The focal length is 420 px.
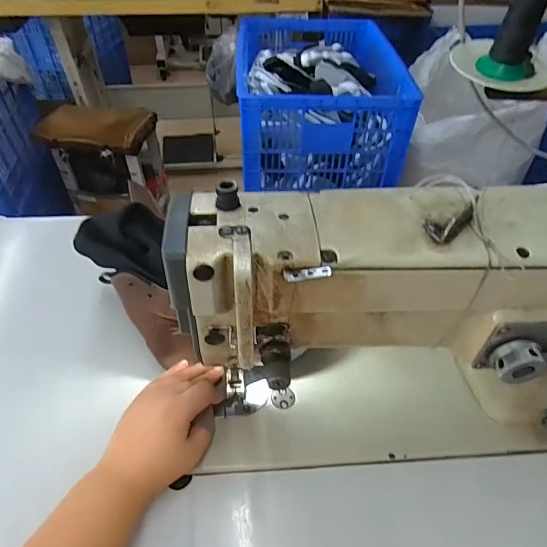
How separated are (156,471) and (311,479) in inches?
5.68

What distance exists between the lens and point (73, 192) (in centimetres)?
145.9

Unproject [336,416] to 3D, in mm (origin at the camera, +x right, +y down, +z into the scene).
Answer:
(65, 147, 437)

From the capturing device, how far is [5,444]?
0.89 m

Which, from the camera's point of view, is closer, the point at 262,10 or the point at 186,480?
the point at 186,480

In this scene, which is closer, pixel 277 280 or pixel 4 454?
pixel 277 280

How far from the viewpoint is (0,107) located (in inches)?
48.61

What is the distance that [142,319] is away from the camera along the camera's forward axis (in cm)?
44.8

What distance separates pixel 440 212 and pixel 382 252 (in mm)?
62

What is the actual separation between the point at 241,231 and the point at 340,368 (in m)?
0.26

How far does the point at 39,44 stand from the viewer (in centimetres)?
188.9

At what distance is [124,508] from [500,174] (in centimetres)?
137.3

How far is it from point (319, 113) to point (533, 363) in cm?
98.3

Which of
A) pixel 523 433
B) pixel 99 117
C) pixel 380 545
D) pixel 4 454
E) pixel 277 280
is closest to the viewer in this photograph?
pixel 277 280

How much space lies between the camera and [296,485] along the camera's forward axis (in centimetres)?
39.7

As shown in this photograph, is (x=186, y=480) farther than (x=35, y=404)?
No

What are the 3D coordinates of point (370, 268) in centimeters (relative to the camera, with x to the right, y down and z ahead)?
(6.5, -0.4, 28.3)

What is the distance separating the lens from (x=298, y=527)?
0.38 metres

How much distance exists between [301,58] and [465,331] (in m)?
1.11

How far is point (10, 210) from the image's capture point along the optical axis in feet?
4.08

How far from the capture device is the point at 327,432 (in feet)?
1.40

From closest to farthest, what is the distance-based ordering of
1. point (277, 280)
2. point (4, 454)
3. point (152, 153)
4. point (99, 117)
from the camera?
point (277, 280), point (4, 454), point (99, 117), point (152, 153)

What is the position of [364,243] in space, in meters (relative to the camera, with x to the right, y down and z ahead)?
(0.061, -0.020, 0.285)
